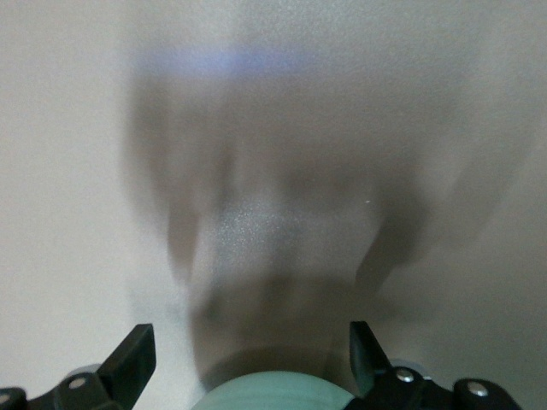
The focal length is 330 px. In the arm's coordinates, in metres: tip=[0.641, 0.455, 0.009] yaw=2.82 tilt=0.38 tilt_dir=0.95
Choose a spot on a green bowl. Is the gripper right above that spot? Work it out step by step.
Green bowl: pixel (273, 395)
Going straight down, the gripper lands at: (256, 312)
Error right in the picture ≈ 0.011 m
Error up in the picture ≈ -0.027 m
Picture right, in the arm's axes = (cos(yaw), sin(yaw)) = (cos(2.82), sin(2.82)) = (-0.949, 0.316)
Picture up, in the arm's axes = (-sin(yaw), cos(yaw)) = (-0.316, -0.949)
Move = error right × picture right + error up × picture up = 0.011 × (-0.949, 0.316) + (-0.027) × (-0.316, -0.949) = (-0.002, 0.029) m
Target = tip + move = (0.641, 0.455) + (-0.002, 0.029) = (0.639, 0.484) m
Distance to move = √((-0.002)² + 0.029²) = 0.029 m
Lined up (within 0.02 m)? 0.029 ≥ 0.02, so no
